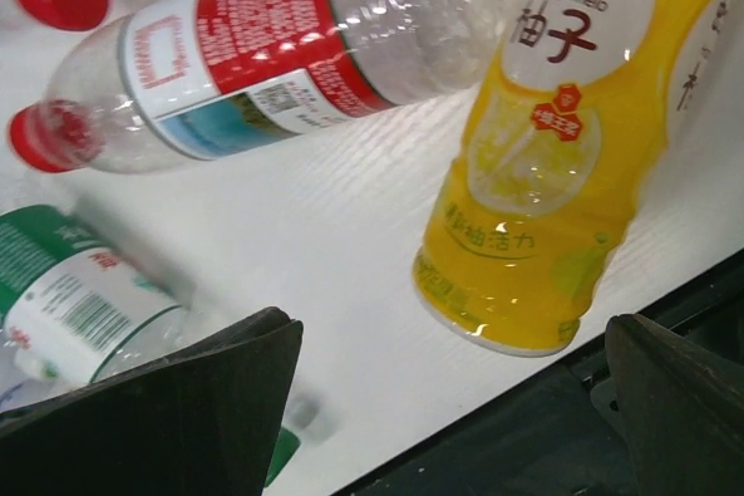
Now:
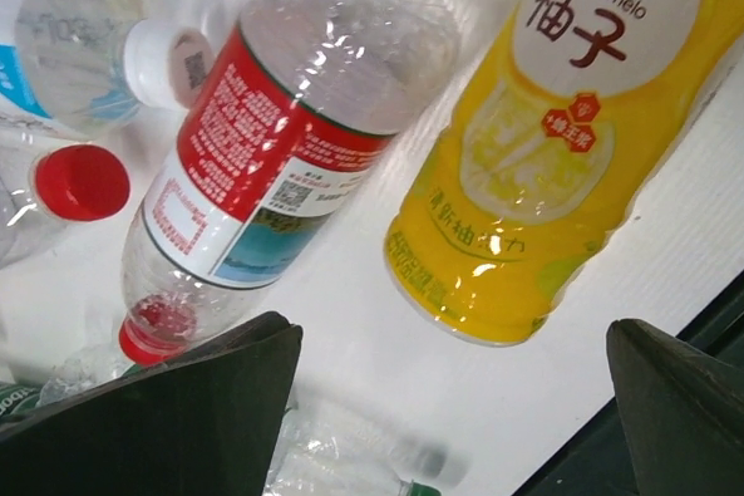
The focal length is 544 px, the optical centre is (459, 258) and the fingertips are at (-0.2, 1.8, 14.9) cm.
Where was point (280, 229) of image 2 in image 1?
[248, 120]
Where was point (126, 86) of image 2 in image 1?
out of view
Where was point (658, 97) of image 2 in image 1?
[634, 78]
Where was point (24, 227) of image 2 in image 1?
out of view
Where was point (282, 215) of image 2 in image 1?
[258, 111]
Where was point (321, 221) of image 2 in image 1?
[286, 135]
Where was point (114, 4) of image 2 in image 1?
out of view
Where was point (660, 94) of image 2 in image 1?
[636, 76]
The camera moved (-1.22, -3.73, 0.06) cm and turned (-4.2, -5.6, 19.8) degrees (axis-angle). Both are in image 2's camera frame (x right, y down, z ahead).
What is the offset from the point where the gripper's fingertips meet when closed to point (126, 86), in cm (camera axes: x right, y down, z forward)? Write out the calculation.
Match in image 1: out of view, so can't triangulate
Depth by eye: about 19.2 cm
Right of the camera: about -12.0 cm
Down from the camera: about -6.2 cm
Offset = (right, down, depth) - fingertips = (-12.0, -6.2, 19.2) - (-0.2, 1.8, 14.9) = (-11.8, -8.0, 4.3) cm
Between the fingers? no
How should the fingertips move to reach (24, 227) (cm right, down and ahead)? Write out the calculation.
Match in image 1: out of view, so can't triangulate
Depth by eye: about 25.2 cm
Right of the camera: about -20.5 cm
Down from the camera: about -1.4 cm
Offset = (right, down, depth) - fingertips = (-20.5, -1.4, 25.2) - (-0.2, 1.8, 14.9) = (-20.3, -3.2, 10.3) cm
Between the fingers? no
